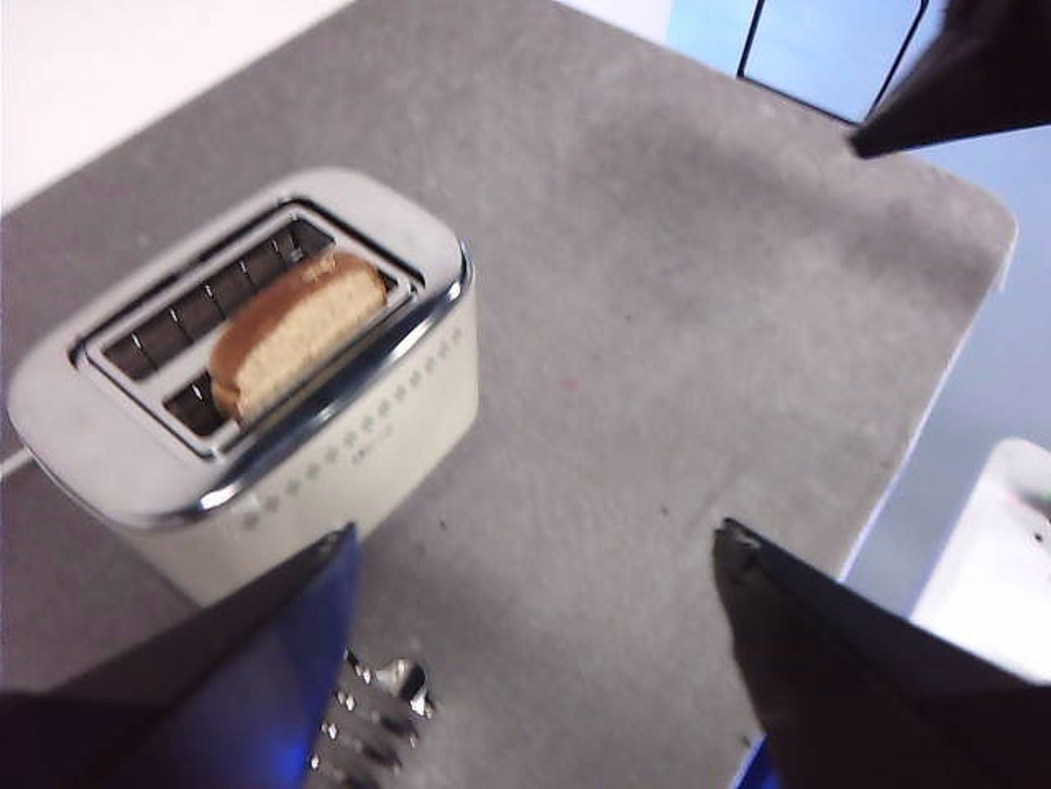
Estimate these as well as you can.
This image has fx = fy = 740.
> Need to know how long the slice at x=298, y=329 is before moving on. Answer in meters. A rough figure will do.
Roughly 0.12 m
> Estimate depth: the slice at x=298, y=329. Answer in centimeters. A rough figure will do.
Roughly 40 cm
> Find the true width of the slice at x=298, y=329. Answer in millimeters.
Roughly 48 mm
